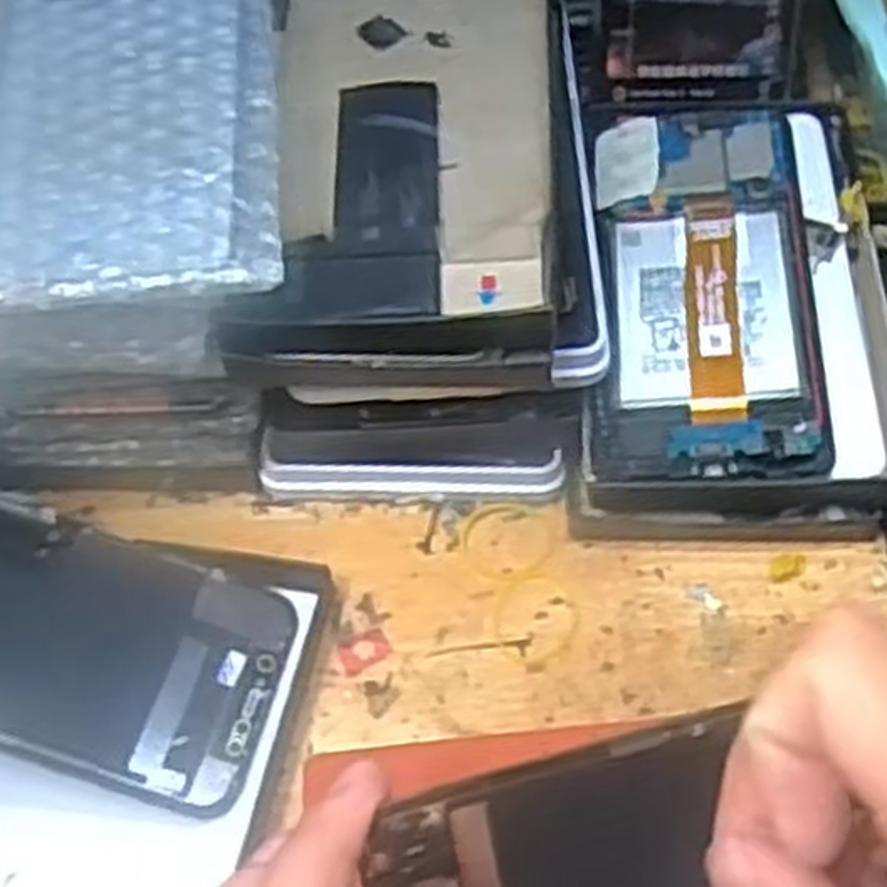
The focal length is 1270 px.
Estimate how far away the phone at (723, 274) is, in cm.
43.6
